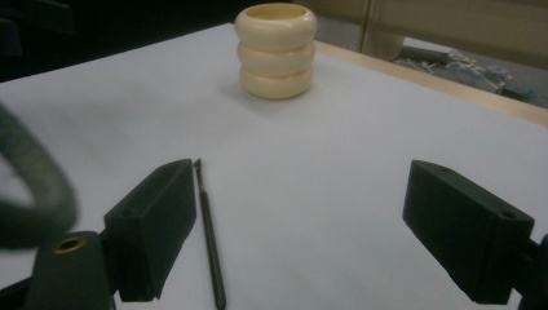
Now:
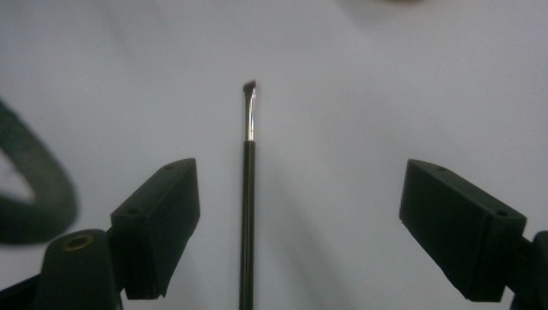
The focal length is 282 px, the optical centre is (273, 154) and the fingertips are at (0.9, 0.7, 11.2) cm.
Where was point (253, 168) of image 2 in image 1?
[209, 209]
